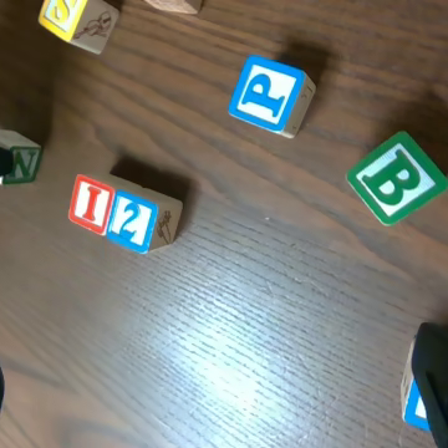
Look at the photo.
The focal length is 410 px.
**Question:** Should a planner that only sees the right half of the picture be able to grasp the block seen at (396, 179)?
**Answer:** yes

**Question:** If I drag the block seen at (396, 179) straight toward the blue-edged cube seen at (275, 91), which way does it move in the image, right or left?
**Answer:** left

